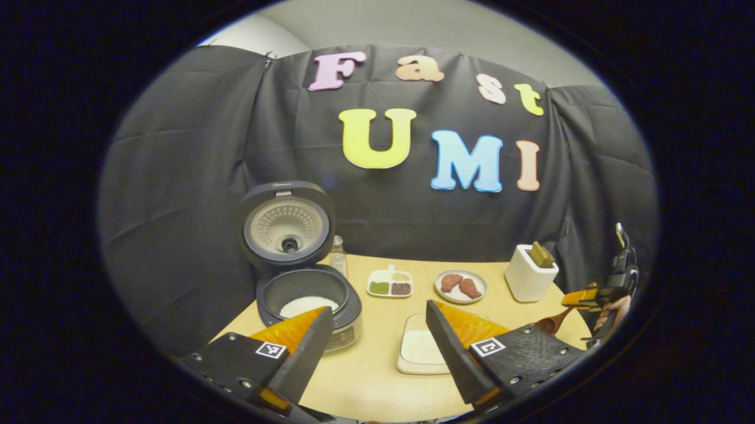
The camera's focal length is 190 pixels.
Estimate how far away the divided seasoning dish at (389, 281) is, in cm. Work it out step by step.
Real size ≈ 17.3 cm
Opposite edges: (368, 280), (412, 280)
Size in pixels = 412 - 368 = 44 px
Depth = focal length · real size / size in pixels = 190 · 17.3 / 44 = 74.7 cm
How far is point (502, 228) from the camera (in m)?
0.93
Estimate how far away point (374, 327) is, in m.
0.47
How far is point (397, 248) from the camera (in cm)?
97.6
